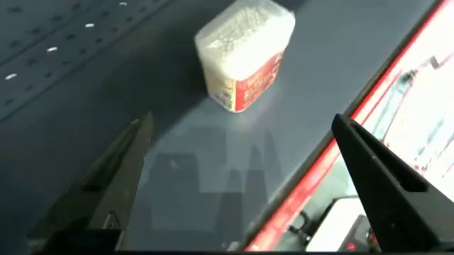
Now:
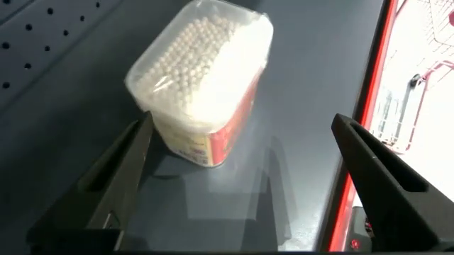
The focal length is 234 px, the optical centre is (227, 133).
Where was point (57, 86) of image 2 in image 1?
[143, 36]
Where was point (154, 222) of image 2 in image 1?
[189, 136]
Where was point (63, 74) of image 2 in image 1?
[148, 29]
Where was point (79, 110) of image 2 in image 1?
[154, 56]
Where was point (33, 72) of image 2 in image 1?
[131, 24]
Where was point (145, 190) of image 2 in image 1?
[187, 117]
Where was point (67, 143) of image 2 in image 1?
[143, 76]
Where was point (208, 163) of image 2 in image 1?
[231, 108]
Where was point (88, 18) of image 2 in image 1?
out of view
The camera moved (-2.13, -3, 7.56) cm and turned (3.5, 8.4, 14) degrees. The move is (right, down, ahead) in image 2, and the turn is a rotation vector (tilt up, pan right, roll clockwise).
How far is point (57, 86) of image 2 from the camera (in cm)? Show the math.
In image 1: (143, 36)
Lens distortion: small
Corrected for the turn = (143, 36) rotated by (-3.5, -8.4, -14) degrees = (83, 74)
Disparity in x = 83 - 57 = 26 px
Pixels from centre = 83 - 227 = -144 px
Depth = (focal length · move right - pixels from centre · move ahead) / disparity = (234 · (-2.13) - (-144) · 7.56) / 26 = (-498.42 - (-1088.64)) / 26 = 590.22 / 26 = 22.7 cm
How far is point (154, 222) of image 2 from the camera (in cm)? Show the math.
In image 1: (189, 136)
Lens distortion: small
Corrected for the turn = (189, 136) rotated by (-3.5, -8.4, -14) degrees = (157, 164)
Disparity in y = 164 - 222 = -58 px
Pixels from centre = 164 - 133 = 31 px
Depth = (focal length · move down - pixels from centre · move ahead) / disparity = (234 · (-3) - 31 · 7.56) / (-58) = (-702 - 234.36) / (-58) = -936.36 / (-58) = 16.1 cm
